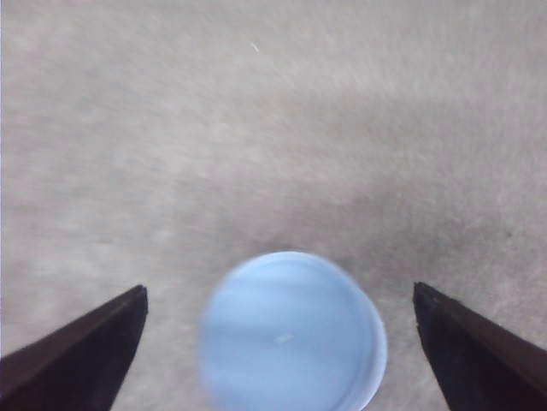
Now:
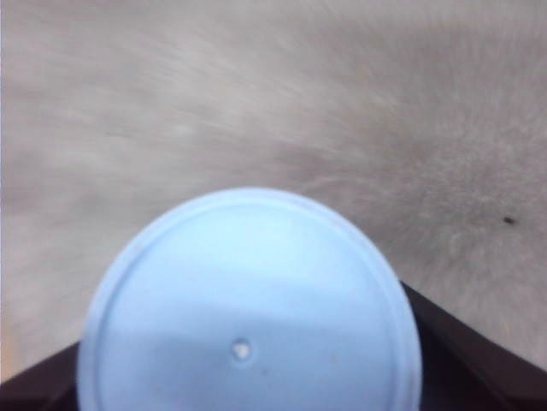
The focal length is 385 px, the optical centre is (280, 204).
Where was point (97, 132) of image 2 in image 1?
[84, 238]
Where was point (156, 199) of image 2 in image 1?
hidden
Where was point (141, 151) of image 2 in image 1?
[126, 254]
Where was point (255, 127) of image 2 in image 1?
[231, 226]
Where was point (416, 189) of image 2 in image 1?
[376, 275]
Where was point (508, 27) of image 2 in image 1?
[437, 133]
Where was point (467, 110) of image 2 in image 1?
[411, 202]
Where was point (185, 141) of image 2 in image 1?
[167, 242]
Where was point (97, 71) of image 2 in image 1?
[84, 183]
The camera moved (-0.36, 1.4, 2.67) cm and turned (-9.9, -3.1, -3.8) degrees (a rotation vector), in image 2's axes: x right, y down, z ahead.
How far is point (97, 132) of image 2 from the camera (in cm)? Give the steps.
Same point in image 1: (84, 238)
Lens distortion: small
Corrected for the turn = (84, 238) rotated by (9.9, 3.1, 3.8) degrees = (110, 159)
Disparity in y = 159 - 132 = 27 px
Pixels from centre = 159 - 204 = -45 px
Depth = (focal length * move down - pixels from centre * move ahead) / disparity = (385 * 1.4 - (-45) * 2.67) / 27 = (539 - (-120.15)) / 27 = 659.15 / 27 = 24.4 cm
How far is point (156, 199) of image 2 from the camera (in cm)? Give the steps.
Same point in image 1: hidden, so can't triangulate
Depth by eye ~ 22.9 cm
